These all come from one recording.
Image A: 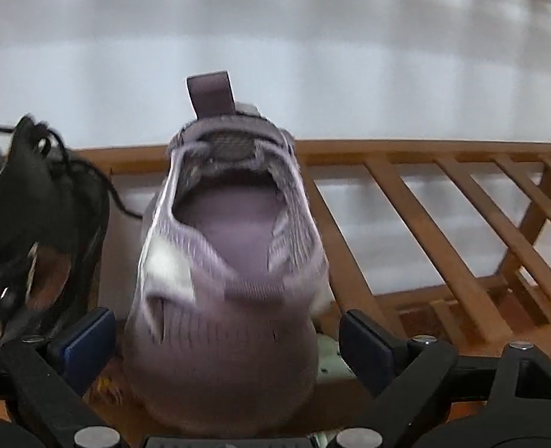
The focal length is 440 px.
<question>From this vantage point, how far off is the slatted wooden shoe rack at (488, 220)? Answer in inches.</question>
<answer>12.1 in</answer>
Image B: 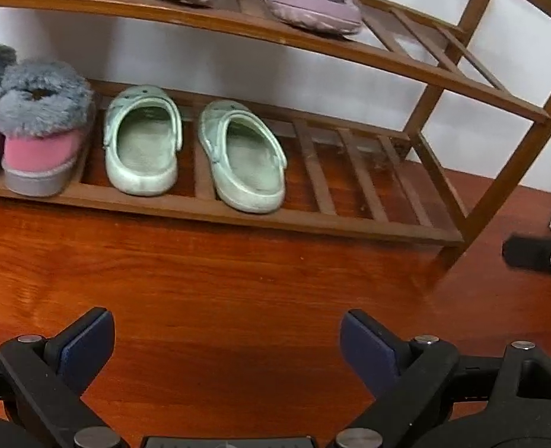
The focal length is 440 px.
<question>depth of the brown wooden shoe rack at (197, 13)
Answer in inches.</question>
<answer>11.5 in</answer>
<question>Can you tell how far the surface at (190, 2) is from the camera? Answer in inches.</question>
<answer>11.5 in</answer>
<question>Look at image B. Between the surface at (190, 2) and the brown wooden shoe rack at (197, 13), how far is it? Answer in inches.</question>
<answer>0.4 in</answer>
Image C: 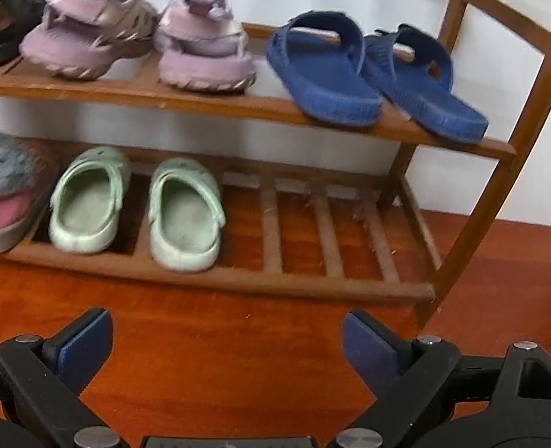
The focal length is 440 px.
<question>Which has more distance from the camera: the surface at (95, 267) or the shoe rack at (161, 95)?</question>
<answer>the surface at (95, 267)</answer>
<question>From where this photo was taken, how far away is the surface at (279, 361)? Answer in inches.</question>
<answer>18.0 in</answer>
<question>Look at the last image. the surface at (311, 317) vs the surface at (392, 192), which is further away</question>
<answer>the surface at (392, 192)</answer>
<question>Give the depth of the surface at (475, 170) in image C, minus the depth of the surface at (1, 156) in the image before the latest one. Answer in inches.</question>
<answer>11.9 in</answer>
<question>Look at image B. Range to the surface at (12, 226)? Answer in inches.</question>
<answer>16.1 in</answer>
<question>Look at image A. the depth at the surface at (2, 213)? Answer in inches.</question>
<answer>5.6 in</answer>
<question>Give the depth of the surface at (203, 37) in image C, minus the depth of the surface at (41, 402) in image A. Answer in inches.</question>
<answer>9.3 in</answer>
